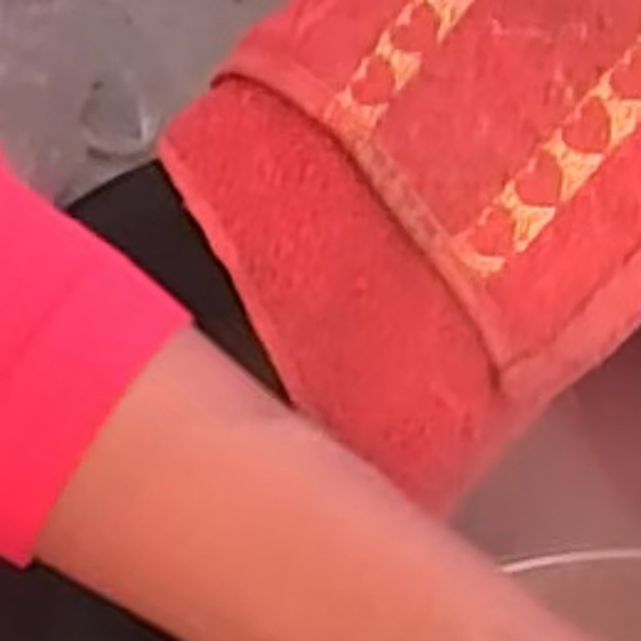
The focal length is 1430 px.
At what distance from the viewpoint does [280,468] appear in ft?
0.974

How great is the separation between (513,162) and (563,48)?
29mm

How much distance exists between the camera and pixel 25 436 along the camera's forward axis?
0.310 m

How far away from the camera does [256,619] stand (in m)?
0.300

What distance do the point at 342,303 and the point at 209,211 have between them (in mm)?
45

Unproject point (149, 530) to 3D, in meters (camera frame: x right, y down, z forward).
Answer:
(-0.036, 0.044, 0.300)

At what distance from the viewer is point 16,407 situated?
0.306m

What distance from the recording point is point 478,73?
0.346m

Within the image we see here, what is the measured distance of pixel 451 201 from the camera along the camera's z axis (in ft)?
1.138

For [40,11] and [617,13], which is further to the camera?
[40,11]

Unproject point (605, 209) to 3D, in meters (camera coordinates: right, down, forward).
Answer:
(0.069, -0.027, 0.345)

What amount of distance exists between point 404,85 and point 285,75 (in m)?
0.035

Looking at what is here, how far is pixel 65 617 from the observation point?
0.382 m

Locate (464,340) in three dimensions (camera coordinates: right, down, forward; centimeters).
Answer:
(3.6, 0.5, 35.4)

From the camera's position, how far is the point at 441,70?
351mm

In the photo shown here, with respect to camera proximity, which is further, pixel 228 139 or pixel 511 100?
pixel 228 139

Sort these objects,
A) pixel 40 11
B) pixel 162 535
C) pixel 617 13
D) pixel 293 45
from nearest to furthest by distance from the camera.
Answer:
pixel 162 535
pixel 617 13
pixel 293 45
pixel 40 11

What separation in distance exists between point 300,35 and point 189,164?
46 millimetres

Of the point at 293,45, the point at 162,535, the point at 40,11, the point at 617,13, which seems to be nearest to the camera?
the point at 162,535

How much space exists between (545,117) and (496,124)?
0.012 metres

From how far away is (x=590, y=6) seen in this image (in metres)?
0.338

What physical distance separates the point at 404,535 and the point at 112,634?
0.124 metres

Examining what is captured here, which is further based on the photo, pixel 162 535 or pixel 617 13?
pixel 617 13
